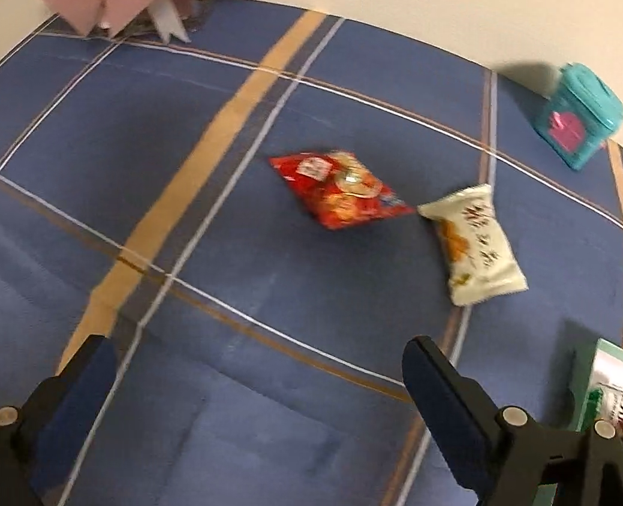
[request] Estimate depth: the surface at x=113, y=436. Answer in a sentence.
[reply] The range from the camera to the surface at x=113, y=436 is 0.190 metres.
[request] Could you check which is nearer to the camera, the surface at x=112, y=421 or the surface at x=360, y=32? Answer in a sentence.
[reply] Looking at the surface at x=112, y=421 and the surface at x=360, y=32, what sits nearer the lens is the surface at x=112, y=421.
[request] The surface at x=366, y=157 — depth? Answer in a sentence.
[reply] The z-distance from the camera to the surface at x=366, y=157 is 0.296 metres.
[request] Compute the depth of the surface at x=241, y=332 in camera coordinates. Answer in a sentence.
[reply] The surface at x=241, y=332 is at a depth of 0.230 metres.
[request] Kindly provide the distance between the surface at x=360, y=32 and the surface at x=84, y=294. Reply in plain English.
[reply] Straight-line distance, the surface at x=360, y=32 to the surface at x=84, y=294: 0.403 metres.
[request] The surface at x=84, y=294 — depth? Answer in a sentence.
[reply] From the lens, the surface at x=84, y=294 is about 0.226 metres away.
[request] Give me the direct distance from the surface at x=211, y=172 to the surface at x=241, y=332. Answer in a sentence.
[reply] The straight-line distance between the surface at x=211, y=172 and the surface at x=241, y=332 is 0.129 metres.
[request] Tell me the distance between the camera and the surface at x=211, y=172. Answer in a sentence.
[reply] The surface at x=211, y=172 is at a depth of 0.278 metres.
